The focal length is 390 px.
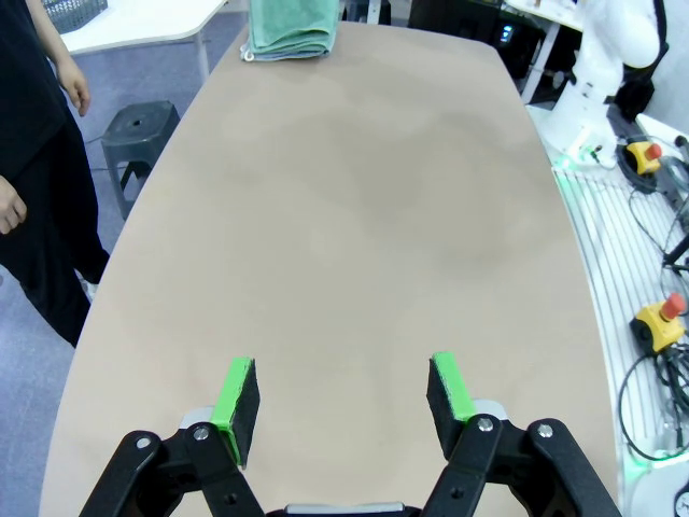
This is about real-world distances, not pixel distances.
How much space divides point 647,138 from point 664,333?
2.313 feet

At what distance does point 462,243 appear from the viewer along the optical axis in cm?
45.9

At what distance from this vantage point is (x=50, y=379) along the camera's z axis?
3.714 ft

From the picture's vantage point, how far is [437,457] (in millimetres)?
323

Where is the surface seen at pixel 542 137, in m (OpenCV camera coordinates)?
(0.469, -0.302, 0.806)

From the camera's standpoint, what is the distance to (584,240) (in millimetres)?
664

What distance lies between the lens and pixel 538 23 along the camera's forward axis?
1529mm

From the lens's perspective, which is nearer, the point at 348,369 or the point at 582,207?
the point at 348,369

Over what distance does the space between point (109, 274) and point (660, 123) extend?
151.8 centimetres

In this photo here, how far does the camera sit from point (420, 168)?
52.7 cm

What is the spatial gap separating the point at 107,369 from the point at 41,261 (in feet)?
1.857

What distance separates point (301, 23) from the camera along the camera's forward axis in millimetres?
625

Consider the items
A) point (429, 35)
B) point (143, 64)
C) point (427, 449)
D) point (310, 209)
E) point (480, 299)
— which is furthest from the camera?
point (143, 64)

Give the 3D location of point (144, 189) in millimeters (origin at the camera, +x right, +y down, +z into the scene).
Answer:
(-270, -104, 479)

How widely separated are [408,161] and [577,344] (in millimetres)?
330

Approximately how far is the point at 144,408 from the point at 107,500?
306mm

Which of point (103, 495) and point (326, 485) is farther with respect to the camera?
point (326, 485)

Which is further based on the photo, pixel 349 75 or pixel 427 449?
pixel 349 75

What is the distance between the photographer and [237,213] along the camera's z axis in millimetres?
461

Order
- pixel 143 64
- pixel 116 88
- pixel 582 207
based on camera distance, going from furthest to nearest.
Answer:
1. pixel 143 64
2. pixel 116 88
3. pixel 582 207

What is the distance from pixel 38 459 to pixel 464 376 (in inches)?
58.15

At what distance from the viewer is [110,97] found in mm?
2064

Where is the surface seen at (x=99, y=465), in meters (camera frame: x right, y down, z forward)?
(-0.234, 0.193, 0.288)
